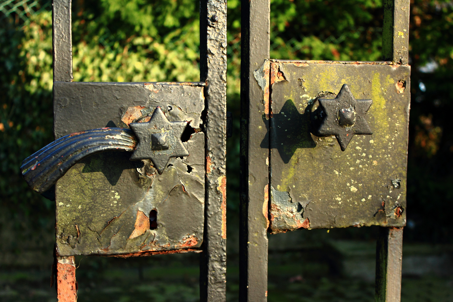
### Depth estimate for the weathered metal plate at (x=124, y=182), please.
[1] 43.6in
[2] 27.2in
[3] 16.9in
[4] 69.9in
3

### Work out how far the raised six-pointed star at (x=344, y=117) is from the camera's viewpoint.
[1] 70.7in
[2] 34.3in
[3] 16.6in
3

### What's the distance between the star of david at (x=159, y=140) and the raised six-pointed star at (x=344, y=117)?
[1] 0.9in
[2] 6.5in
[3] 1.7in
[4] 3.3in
2

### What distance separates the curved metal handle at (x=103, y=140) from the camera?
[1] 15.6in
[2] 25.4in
1

